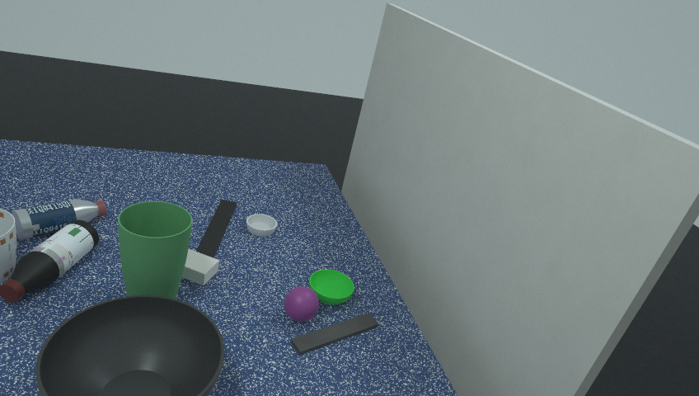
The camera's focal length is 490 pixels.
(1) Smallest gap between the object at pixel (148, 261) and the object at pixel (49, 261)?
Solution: 4 inches
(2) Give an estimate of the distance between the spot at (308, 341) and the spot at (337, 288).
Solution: 6 inches
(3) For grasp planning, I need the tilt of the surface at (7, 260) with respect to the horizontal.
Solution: 86 degrees
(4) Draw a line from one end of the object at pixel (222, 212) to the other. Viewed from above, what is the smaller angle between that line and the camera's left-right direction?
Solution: 90 degrees
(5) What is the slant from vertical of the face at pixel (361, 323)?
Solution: 90 degrees
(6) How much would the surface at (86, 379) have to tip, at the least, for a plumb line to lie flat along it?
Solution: 52 degrees
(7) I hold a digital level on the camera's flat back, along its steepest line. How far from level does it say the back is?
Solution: 64 degrees
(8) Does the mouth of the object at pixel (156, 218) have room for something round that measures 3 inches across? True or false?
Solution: true
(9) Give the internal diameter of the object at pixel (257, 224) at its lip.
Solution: 2 inches
